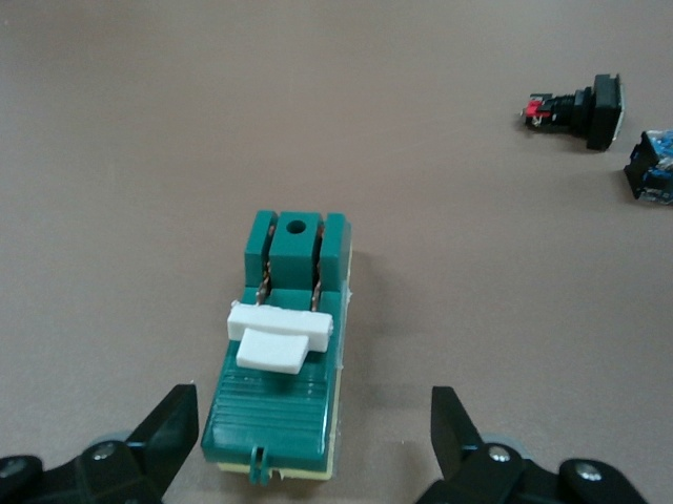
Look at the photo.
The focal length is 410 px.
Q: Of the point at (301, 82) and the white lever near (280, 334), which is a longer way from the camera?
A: Looks like the point at (301, 82).
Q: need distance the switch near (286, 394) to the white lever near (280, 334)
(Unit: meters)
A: Around 0.022m, point to point.
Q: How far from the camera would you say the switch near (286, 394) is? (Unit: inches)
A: Depth: 5.8in.
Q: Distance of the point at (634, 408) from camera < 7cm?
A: No
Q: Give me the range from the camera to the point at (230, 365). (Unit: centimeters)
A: Roughly 15.5cm.
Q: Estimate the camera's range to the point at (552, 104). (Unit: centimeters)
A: Estimated at 29.9cm.
